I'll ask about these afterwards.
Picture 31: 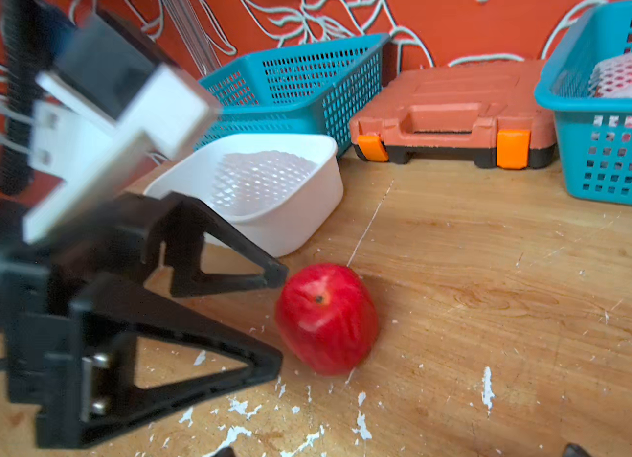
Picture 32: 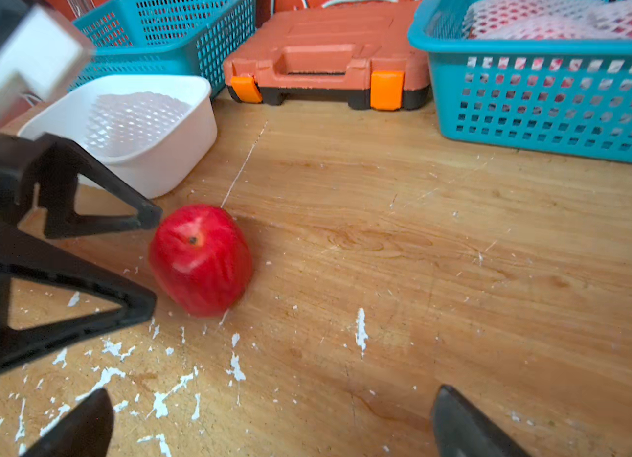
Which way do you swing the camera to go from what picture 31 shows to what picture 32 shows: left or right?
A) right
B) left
A
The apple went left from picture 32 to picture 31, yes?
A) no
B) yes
A
